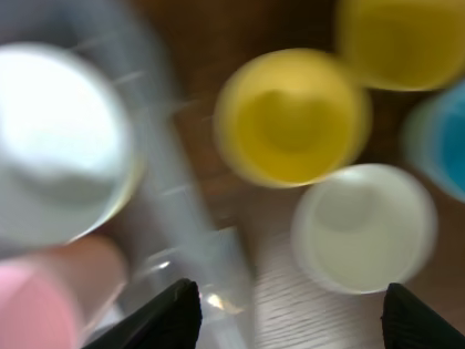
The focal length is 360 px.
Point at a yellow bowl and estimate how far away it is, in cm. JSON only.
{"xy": [293, 122], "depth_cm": 26.1}
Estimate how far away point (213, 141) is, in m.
0.283
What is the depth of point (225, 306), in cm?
30.1
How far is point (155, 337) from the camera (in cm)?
6.8
